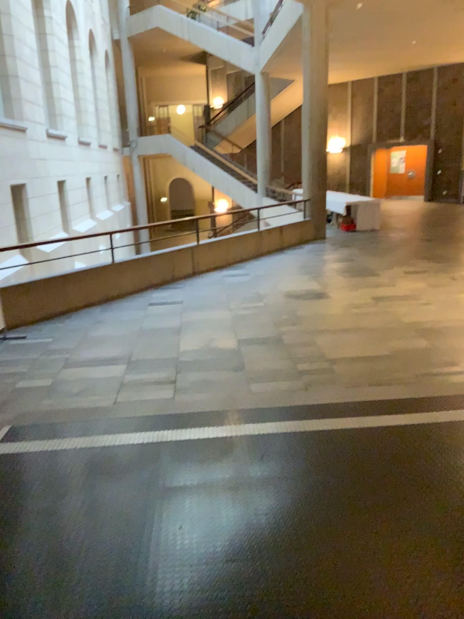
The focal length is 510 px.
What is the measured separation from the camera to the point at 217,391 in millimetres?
4062

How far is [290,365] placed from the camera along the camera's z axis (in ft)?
14.8

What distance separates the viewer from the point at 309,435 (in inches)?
129

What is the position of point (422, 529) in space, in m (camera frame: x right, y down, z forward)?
(0.86, 1.01, 2.30)

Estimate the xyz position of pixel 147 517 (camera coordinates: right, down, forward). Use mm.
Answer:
(-403, 1036, 2486)

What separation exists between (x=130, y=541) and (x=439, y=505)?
1.46 metres

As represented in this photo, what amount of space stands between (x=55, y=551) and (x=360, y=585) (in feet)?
4.30

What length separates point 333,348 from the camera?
483 cm

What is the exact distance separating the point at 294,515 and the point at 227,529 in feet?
1.10

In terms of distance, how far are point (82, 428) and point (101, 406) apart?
1.25 ft

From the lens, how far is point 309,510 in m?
2.49

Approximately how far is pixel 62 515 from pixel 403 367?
2948mm

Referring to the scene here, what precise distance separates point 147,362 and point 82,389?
68cm

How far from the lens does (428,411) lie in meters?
3.53

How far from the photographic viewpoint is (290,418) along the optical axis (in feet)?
11.6

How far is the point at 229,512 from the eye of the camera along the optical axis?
2.50 metres

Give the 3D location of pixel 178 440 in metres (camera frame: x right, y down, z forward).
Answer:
(-0.33, 0.87, 3.27)

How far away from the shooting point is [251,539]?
2.30 meters
